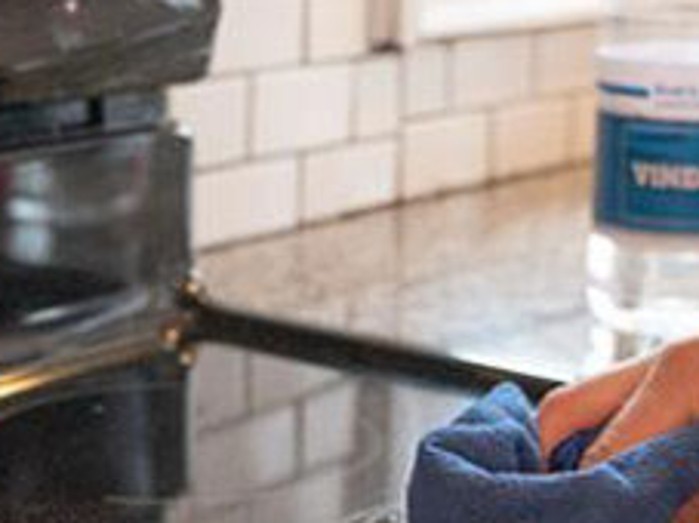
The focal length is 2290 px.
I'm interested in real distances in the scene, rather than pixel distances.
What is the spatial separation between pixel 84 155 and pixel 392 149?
1.44 ft

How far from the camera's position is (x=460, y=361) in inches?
44.4

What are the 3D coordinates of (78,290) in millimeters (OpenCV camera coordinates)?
(-133, 15, 1175)

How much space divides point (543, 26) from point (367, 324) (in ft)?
1.83

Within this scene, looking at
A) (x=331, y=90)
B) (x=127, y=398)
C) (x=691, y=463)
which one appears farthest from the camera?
(x=331, y=90)

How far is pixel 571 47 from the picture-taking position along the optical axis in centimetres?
176

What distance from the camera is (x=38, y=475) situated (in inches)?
38.3

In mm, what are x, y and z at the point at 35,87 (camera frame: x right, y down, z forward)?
(-144, -81, 1102)

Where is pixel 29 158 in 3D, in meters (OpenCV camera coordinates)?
(-0.15, -0.05, 1.13)

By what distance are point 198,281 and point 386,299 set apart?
0.33 ft

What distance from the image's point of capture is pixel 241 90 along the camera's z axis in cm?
142

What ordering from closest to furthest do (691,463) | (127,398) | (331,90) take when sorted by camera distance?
(691,463) → (127,398) → (331,90)

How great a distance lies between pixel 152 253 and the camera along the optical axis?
1219 millimetres

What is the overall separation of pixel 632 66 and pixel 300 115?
13.2 inches

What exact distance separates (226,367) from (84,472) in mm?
200

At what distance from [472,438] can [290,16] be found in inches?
26.2

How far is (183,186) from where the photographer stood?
1.23 m

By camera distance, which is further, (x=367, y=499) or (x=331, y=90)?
(x=331, y=90)

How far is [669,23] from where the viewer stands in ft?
5.16

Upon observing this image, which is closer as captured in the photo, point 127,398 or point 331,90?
point 127,398

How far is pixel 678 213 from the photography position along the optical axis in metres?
1.20

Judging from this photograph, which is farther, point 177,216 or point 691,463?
point 177,216

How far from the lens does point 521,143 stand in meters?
1.72
